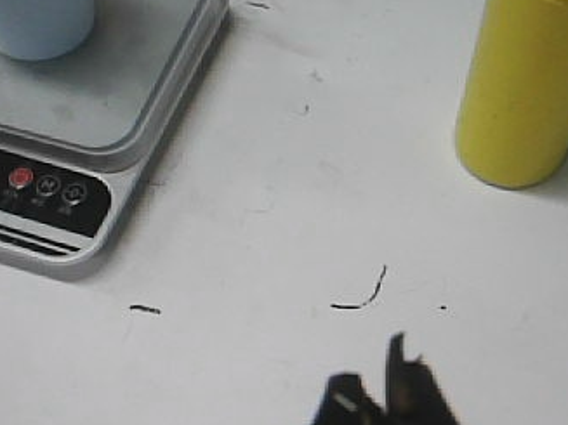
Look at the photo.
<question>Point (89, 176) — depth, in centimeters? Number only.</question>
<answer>44</answer>
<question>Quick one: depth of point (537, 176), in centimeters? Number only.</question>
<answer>45</answer>
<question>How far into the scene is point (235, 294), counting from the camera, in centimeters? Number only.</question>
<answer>43</answer>
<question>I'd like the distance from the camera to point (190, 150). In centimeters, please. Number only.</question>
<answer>48</answer>
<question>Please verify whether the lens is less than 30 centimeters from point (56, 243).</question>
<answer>no</answer>
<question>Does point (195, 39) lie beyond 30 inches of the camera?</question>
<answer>no</answer>
